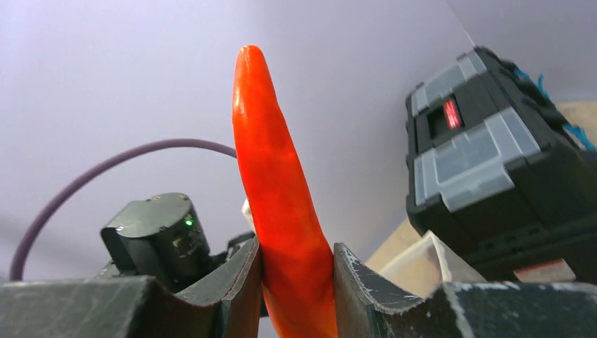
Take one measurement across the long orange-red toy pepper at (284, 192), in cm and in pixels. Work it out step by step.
True span ≈ 2.6 cm
Edges: (248, 200), (308, 188)
Apparent span = √((308 − 248)² + (200 − 188)²) = 61 px
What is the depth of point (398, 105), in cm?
69.0
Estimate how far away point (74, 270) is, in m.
0.598
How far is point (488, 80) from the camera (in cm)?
46.6
